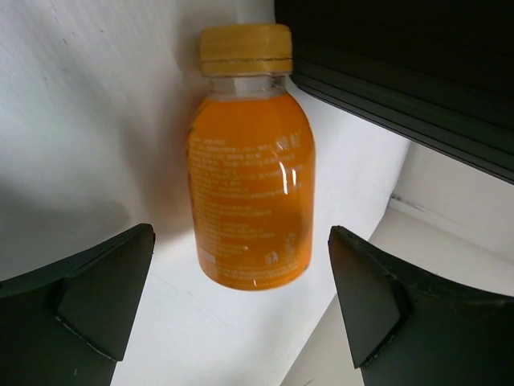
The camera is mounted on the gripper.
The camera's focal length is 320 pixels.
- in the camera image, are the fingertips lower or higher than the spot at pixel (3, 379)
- The fingertips are higher in the camera image.
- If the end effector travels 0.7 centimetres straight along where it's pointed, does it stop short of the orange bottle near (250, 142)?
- yes
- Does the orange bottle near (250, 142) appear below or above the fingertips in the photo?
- In the photo, the orange bottle near (250, 142) is above the fingertips.
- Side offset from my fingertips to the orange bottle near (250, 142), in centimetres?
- Something like 0.5 centimetres to the right.
